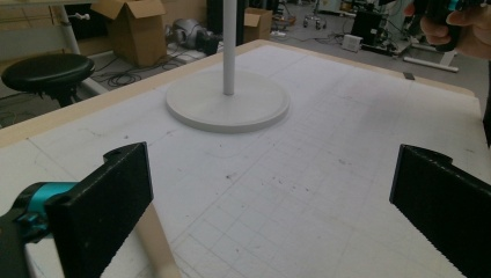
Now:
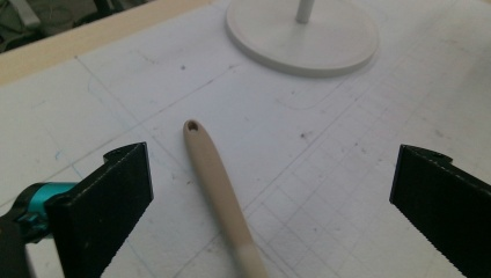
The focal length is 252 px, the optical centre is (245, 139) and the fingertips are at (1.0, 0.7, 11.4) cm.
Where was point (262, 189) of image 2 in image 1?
[190, 223]
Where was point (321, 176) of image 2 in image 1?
[243, 206]
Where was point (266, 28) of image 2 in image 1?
[199, 101]
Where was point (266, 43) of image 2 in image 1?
[199, 112]
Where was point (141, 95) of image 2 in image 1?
[85, 162]
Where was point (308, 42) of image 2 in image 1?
[233, 107]
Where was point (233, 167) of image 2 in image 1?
[164, 209]
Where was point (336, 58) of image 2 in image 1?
[255, 116]
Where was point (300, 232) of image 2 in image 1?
[223, 254]
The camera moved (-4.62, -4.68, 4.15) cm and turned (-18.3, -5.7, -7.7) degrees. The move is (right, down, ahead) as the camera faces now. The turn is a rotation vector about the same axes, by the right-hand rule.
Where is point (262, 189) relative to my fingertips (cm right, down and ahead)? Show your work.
In image 1: (190, 223)
Lens distortion: small
Corrected for the turn = (190, 223) rotated by (18.3, 5.7, 7.7) degrees = (213, 133)
Disparity in y = 133 - 189 = -56 px
Pixels from centre = 133 - 139 = -6 px
Depth = (focal length * move down - pixels from centre * move ahead) / disparity = (252 * (-4.68) - (-6) * 4.15) / (-56) = (-1179.36 - (-24.9)) / (-56) = -1154.46 / (-56) = 20.6 cm
Right of the camera = (x - centre x) * depth / focal length = (262 - 245) * 20.6 / 252 = 1.4 cm
Down from the camera = (y - centre y) * depth / focal length = (189 - 139) * 20.6 / 252 = 4.1 cm
Offset = (right, down, depth) - fingertips = (1.4, 4.1, 20.6) - (1.0, 0.7, 11.4) = (0.4, 3.4, 9.2) cm
Between the fingers? no
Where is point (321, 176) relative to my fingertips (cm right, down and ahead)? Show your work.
In image 1: (243, 206)
Lens distortion: small
Corrected for the turn = (243, 206) rotated by (18.3, 5.7, 7.7) degrees = (265, 125)
Disparity in x = 265 - 321 = -56 px
Pixels from centre = 265 - 245 = 20 px
Depth = (focal length * move right - pixels from centre * move ahead) / disparity = (252 * (-4.62) - 20 * 4.15) / (-56) = (-1164.24 - 83) / (-56) = -1247.24 / (-56) = 22.3 cm
Right of the camera = (x - centre x) * depth / focal length = (321 - 245) * 22.3 / 252 = 6.7 cm
Down from the camera = (y - centre y) * depth / focal length = (176 - 139) * 22.3 / 252 = 3.3 cm
Offset = (right, down, depth) - fingertips = (6.7, 3.3, 22.3) - (1.0, 0.7, 11.4) = (5.7, 2.6, 10.9) cm
Between the fingers? no
